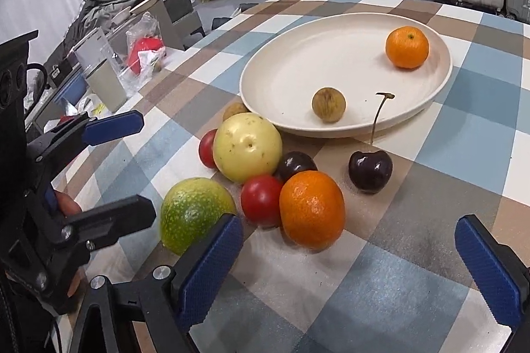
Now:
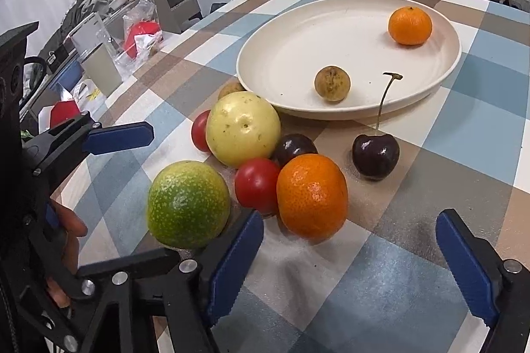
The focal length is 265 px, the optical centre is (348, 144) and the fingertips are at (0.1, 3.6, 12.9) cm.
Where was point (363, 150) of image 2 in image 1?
[359, 166]
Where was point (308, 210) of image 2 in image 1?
[308, 222]
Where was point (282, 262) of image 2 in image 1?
[285, 270]
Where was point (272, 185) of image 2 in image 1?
[275, 199]
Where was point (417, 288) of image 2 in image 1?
[411, 293]
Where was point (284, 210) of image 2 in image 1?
[287, 223]
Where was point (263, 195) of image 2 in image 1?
[267, 209]
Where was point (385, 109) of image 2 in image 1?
[379, 126]
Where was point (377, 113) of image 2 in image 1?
[371, 130]
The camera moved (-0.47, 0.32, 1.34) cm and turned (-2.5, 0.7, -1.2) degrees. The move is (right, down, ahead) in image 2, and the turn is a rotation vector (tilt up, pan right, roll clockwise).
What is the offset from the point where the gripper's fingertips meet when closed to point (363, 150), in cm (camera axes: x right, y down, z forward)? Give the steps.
In image 1: (359, 166)
Lens distortion: small
Corrected for the turn = (359, 166) rotated by (2.5, -0.7, 1.2) degrees = (355, 155)
Shift in x = 355 − 363 = -8 px, too small to triangulate
Depth ≈ 16.0 cm
Right of the camera = (x − centre x) × depth / focal length = (363 − 348) × 16.0 / 265 = 0.9 cm
Down from the camera = (y − centre y) × depth / focal length = (150 − 144) × 16.0 / 265 = 0.4 cm
From the fingertips = (right, down, depth) − fingertips = (0.9, 0.4, 16.0) − (0.1, 3.6, 12.9) = (0.8, -3.2, 3.1) cm
Between the fingers? no
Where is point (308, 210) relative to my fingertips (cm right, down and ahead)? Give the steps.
In image 1: (308, 222)
Lens distortion: small
Corrected for the turn = (308, 222) rotated by (2.5, -0.7, 1.2) degrees = (304, 209)
Shift in x = 304 − 308 = -4 px, too small to triangulate
Depth ≈ 12.6 cm
Right of the camera = (x − centre x) × depth / focal length = (308 − 348) × 12.6 / 265 = -1.9 cm
Down from the camera = (y − centre y) × depth / focal length = (210 − 144) × 12.6 / 265 = 3.1 cm
From the fingertips = (right, down, depth) − fingertips = (-1.9, 3.1, 12.6) − (0.1, 3.6, 12.9) = (-2.0, -0.5, -0.3) cm
Between the fingers? maybe
